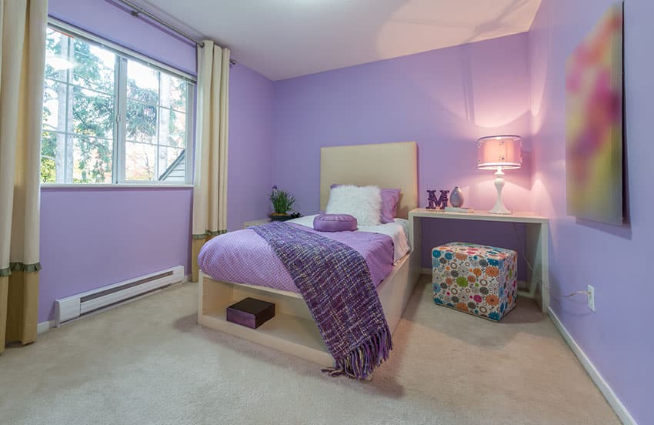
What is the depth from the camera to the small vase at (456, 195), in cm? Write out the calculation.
Opposite edges: (456, 186), (456, 208)
Actual size parallel to the image plane ≈ 20.7 cm
Size in pixels = 208 − 186 = 22 px
Focal length ≈ 280 px
Distance from the camera = focal length × actual size ÷ size in pixels = 280 × 20.7 ÷ 22 = 263.5 cm
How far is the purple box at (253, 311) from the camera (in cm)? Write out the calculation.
Opposite edges: (227, 307), (272, 317)
Actual size parallel to the image plane ≈ 29.1 cm
Size in pixels = √((272 − 227)² + (317 − 307)²) = 46 px
Distance from the camera = focal length × actual size ÷ size in pixels = 280 × 29.1 ÷ 46 = 177.1 cm
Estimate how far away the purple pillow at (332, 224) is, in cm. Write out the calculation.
Opposite edges: (312, 223), (357, 223)
Actual size parallel to the image plane ≈ 34.0 cm
Size in pixels = 357 − 312 = 45 px
Distance from the camera = focal length × actual size ÷ size in pixels = 280 × 34.0 ÷ 45 = 211.6 cm
